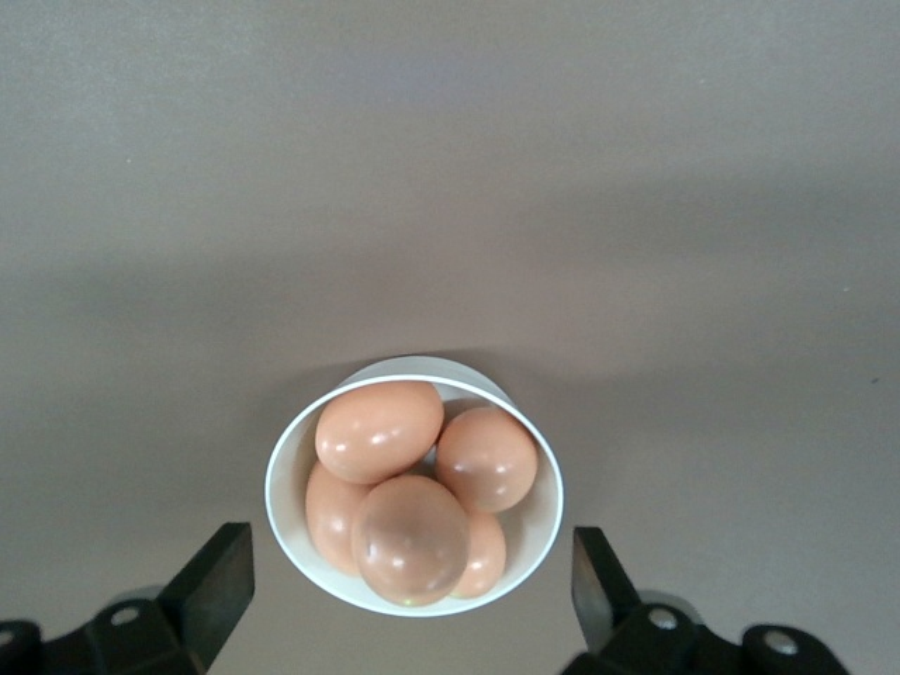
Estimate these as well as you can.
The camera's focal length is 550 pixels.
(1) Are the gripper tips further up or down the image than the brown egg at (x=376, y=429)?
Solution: The gripper tips are further down in the image.
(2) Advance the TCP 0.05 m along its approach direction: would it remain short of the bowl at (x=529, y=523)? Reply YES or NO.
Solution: YES
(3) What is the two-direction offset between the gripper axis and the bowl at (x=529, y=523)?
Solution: To center the bowl at (x=529, y=523) on the tool axis, the gripper moves 0.04 m to the right and 0.03 m down.
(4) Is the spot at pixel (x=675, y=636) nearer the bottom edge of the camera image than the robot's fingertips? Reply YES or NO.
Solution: YES.
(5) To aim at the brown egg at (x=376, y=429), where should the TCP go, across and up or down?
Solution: The gripper is lined up with the brown egg at (x=376, y=429) once it moves 0.02 m to the left and 0.02 m up.
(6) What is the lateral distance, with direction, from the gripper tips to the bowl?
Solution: I need to move sideways to line up with the bowl, and the move is 0.04 m to the right.
